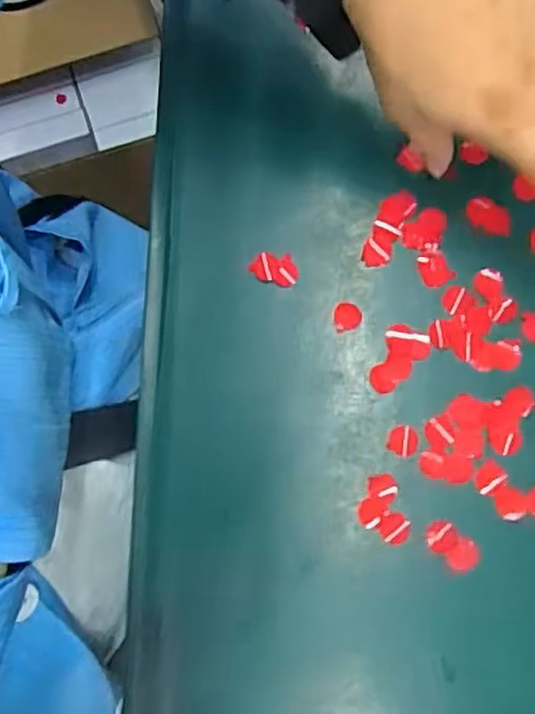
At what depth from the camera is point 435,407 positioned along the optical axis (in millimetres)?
385

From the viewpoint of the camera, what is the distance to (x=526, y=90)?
12.16 inches

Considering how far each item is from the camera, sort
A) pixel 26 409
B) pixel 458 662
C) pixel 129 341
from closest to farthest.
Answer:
pixel 26 409 < pixel 458 662 < pixel 129 341

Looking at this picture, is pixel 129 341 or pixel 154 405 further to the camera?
pixel 129 341

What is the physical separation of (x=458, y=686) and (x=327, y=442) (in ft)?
0.429

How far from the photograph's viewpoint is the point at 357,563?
1.249 ft

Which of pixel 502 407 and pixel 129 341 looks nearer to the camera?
pixel 502 407

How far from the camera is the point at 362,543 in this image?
15.04 inches

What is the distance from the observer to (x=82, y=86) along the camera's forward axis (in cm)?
100.8

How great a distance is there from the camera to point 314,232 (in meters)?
0.401

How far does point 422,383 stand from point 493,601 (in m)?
0.111

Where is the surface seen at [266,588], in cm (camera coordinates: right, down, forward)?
(-0.1, 11.4, 38.2)

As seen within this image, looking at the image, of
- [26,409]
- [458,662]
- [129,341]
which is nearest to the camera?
[26,409]

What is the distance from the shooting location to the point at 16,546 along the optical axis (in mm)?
301

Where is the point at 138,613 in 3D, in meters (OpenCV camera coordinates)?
(-0.065, 0.127, 0.383)

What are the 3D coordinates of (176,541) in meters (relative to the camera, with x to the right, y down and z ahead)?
(-0.048, 0.093, 0.388)

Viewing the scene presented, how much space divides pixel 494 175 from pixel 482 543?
19.9 centimetres

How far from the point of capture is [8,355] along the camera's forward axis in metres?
0.280

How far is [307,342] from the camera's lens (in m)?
0.395

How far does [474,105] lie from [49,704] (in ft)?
1.468

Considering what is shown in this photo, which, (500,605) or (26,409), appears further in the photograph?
(500,605)

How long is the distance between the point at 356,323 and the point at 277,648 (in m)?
0.169

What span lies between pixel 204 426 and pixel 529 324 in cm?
18.5
